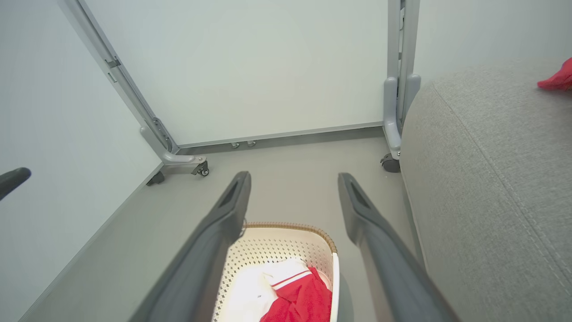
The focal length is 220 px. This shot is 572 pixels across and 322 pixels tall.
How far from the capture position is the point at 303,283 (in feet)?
1.379

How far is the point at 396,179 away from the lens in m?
0.671

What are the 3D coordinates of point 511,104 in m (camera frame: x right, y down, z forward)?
(0.301, -0.074, 0.277)

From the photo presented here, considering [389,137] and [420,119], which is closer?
[420,119]

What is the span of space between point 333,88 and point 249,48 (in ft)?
1.029

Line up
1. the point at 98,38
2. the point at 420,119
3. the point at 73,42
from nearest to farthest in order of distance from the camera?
the point at 420,119, the point at 73,42, the point at 98,38

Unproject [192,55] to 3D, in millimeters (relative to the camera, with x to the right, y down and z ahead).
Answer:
(-327, -374, 771)

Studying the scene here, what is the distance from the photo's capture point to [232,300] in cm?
50.5

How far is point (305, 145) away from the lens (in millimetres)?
934

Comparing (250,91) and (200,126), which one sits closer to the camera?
(250,91)

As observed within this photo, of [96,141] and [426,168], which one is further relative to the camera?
[96,141]

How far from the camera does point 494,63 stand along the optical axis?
371mm

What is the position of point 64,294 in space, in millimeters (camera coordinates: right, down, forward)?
(-701, 425, 655)

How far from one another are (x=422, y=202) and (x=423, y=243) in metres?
0.070

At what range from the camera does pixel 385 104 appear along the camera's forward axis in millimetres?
744

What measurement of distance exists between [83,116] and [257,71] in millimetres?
580

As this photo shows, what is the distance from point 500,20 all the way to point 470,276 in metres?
0.702

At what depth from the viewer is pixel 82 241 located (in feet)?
2.161

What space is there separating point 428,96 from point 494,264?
12.50 inches

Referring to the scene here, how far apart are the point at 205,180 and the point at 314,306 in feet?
2.248

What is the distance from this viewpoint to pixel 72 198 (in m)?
0.643

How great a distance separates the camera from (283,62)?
2.404ft

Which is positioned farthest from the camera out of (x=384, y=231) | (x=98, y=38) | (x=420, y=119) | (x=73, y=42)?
(x=98, y=38)
